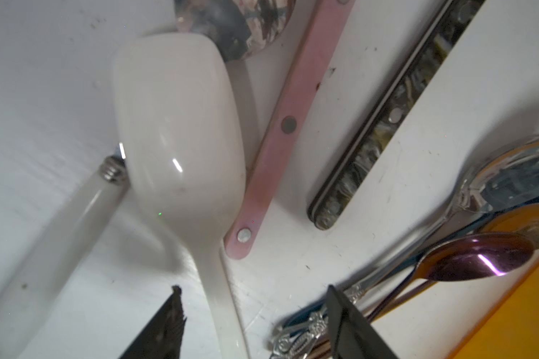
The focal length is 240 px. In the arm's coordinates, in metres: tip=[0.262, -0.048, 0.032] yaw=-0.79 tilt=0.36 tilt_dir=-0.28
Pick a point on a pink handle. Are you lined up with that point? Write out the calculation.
Pink handle: at (318, 45)
Going straight down, the gripper lands at: (241, 266)
Offset right in the picture ≈ 0.028 m
Offset up in the picture ≈ 0.089 m
Picture right, in the arm's axes = (cos(yaw), sin(yaw)) = (cos(-0.79), sin(-0.79)) = (0.704, -0.710)
Picture up, in the arm's axes = (-sin(yaw), cos(yaw)) = (0.710, 0.704)
Move = offset right * picture right + offset up * picture up = 0.028 * (0.704, -0.710) + 0.089 * (0.710, 0.704) = (0.083, 0.043) m
Goal = tip + move = (0.262, -0.048) + (0.083, 0.043) = (0.345, -0.005) m
Length of the move = sqrt(0.083^2 + 0.043^2) = 0.093 m
Lined up (within 0.02 m)? 0.093 >= 0.02, so no
